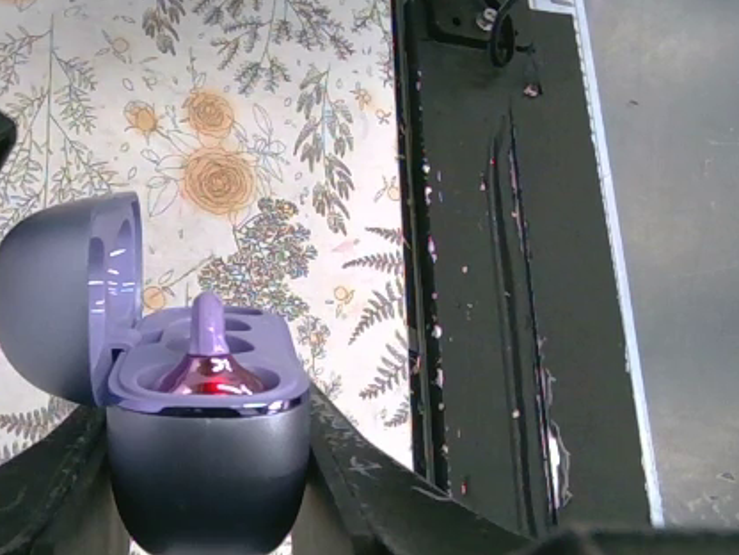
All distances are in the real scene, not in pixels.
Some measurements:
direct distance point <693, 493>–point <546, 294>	136 mm
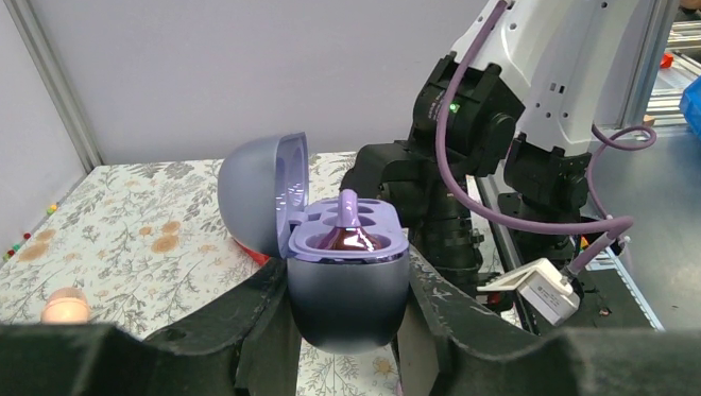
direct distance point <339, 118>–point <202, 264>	375 mm
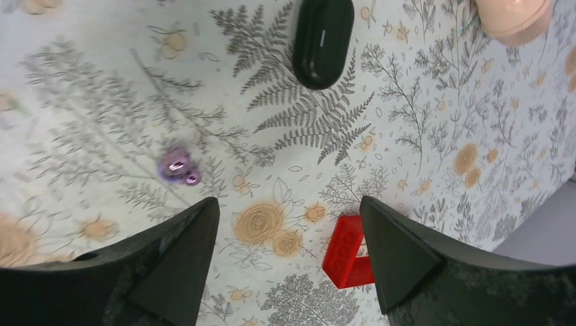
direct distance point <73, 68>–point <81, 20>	25 mm
